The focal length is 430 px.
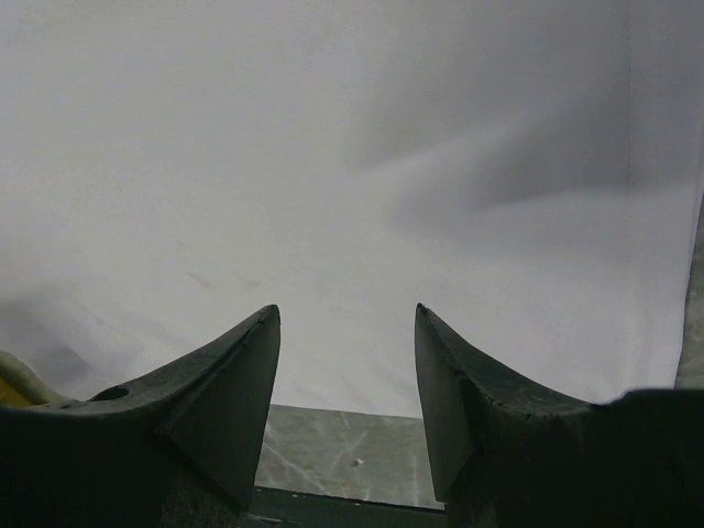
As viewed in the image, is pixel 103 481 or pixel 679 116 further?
pixel 679 116

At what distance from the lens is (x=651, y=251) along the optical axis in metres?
0.158

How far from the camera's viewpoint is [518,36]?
12.9cm

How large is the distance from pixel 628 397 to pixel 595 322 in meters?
0.174

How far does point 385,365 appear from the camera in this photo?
255 millimetres

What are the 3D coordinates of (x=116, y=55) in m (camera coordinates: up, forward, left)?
(0.085, 0.176, 0.101)

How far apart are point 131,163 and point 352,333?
14.5cm

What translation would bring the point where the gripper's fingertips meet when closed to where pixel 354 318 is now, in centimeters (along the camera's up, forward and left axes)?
(-1.2, 8.7, -0.2)

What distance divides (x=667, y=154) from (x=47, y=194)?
1.000 ft

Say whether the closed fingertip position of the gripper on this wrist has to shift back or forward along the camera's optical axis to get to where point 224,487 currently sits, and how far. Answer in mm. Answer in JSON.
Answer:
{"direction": "back", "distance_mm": 58}

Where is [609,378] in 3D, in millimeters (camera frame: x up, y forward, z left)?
(-56, 206, -120)

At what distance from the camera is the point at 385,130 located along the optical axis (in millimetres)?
161

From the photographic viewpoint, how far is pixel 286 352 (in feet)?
0.917

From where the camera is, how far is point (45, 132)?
0.219 metres

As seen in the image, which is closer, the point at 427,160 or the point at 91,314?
the point at 427,160

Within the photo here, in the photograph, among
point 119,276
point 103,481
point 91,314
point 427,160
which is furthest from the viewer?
point 91,314

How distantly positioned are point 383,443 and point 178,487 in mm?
273

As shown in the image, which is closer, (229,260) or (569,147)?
(569,147)

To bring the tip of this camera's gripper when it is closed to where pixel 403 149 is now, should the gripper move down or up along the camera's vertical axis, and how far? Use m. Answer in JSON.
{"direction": "up", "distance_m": 0.061}

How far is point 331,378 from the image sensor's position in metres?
0.283

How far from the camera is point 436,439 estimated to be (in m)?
0.104

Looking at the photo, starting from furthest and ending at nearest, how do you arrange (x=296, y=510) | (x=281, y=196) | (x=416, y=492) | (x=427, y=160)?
(x=296, y=510), (x=416, y=492), (x=281, y=196), (x=427, y=160)

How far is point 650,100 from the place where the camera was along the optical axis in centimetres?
12.8

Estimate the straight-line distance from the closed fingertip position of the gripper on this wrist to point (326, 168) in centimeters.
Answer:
6.6

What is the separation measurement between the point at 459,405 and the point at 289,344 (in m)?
0.207

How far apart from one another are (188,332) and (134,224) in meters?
0.093

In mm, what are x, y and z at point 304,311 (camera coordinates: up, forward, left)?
(-29, 247, 32)
